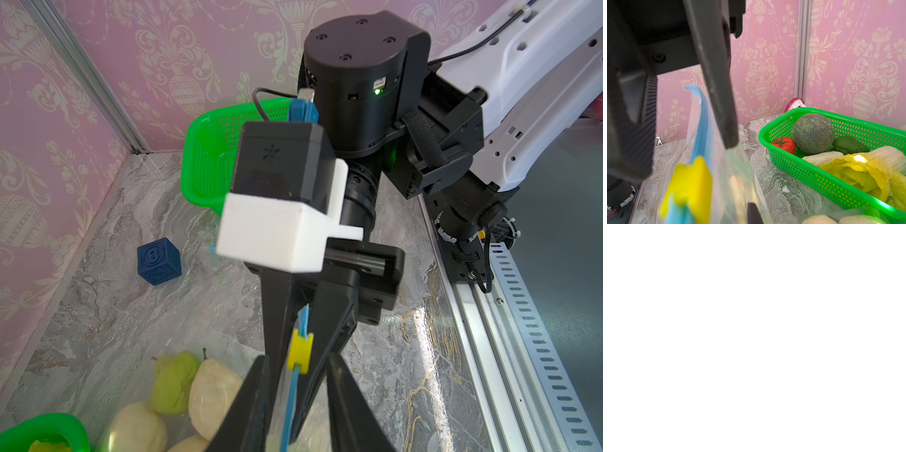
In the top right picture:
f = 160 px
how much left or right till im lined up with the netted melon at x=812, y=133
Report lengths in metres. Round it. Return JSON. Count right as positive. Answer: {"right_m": 0.20}
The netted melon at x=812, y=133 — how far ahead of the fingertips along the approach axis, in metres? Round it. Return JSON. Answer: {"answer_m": 0.32}
